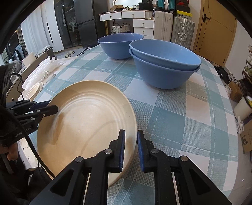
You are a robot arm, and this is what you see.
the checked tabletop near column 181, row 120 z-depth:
174 mm
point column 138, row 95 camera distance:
212 mm
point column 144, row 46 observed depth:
217 mm
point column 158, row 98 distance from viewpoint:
206 mm
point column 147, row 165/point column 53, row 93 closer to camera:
point column 147, row 165
